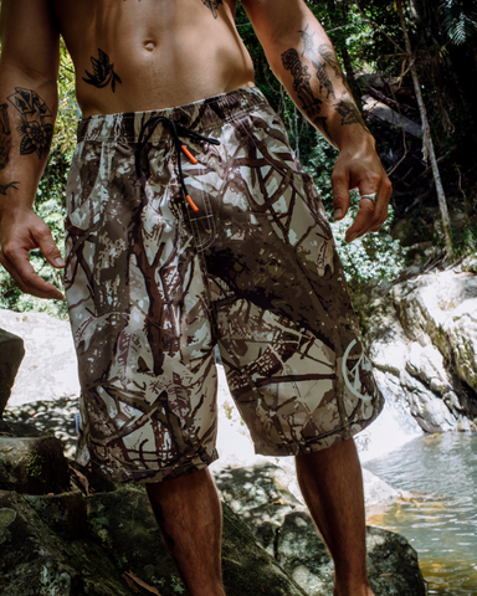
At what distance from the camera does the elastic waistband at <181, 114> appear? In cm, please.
124.0 centimetres.

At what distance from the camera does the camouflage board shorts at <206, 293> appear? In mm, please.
1216 millimetres.

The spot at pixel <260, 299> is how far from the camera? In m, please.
1.214 metres.

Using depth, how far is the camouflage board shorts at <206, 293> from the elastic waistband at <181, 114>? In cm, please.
29.6 centimetres.

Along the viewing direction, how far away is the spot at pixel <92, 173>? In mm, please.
1250 millimetres.

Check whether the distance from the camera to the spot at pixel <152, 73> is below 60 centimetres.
No.

